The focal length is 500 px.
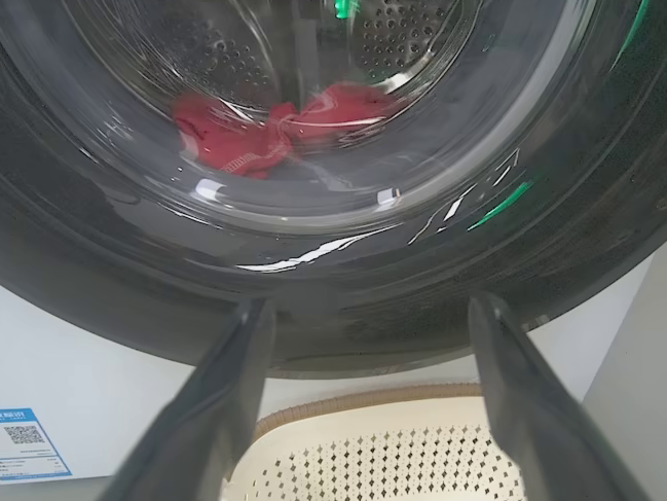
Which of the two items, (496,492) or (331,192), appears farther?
(496,492)

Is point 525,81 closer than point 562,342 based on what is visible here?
Yes

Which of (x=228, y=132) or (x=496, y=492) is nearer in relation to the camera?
(x=228, y=132)

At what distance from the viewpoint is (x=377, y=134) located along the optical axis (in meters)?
0.36

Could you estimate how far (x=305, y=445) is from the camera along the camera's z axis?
0.43 m

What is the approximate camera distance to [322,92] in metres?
0.36

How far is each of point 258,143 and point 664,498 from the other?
53.9cm

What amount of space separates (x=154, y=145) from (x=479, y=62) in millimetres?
219

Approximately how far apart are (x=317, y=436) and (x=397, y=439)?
77 millimetres

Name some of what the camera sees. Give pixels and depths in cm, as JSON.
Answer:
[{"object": "red clothes", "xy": [268, 133], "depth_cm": 37.0}, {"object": "blue label", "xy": [11, 442], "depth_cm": 45.8}]

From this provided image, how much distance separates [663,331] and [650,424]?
0.18 metres

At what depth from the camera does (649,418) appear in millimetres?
565

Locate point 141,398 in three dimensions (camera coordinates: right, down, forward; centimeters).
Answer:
(-16.2, 12.7, 43.2)

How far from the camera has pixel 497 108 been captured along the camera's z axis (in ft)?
1.03

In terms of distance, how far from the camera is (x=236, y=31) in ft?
1.12

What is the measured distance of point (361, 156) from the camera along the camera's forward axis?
357 mm

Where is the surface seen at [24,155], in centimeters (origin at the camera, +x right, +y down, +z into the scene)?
(-17.0, -5.2, 28.7)

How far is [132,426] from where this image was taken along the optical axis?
1.492ft
